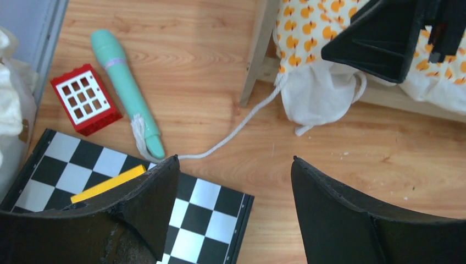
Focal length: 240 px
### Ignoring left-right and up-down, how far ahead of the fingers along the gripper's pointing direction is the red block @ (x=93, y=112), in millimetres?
168 mm

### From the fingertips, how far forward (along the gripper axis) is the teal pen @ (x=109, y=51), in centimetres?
25.6 cm

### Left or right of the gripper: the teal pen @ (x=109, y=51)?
left

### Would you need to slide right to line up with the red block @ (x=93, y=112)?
no

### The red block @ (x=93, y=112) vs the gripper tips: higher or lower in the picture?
higher

